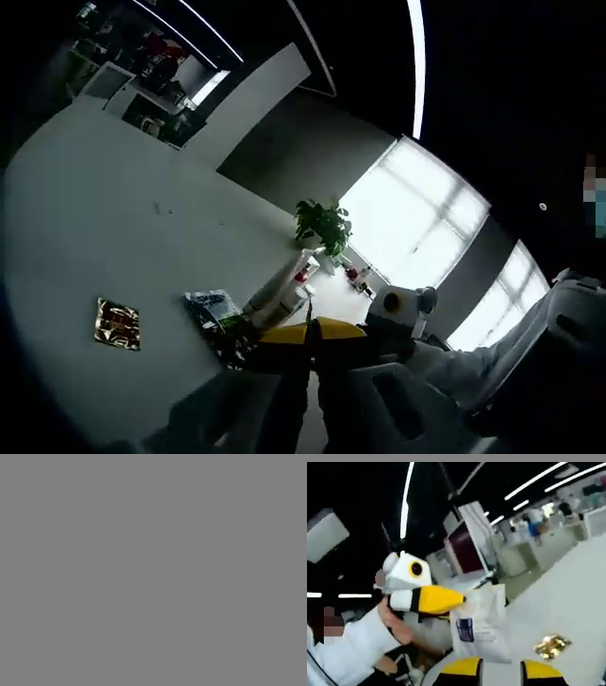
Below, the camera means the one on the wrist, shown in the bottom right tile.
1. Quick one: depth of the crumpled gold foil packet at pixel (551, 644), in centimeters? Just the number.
26
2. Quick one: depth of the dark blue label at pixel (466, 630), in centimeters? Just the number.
13
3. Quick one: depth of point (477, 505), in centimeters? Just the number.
427
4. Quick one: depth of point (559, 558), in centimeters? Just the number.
224
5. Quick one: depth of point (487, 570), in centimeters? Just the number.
62
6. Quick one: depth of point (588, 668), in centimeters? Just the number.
15
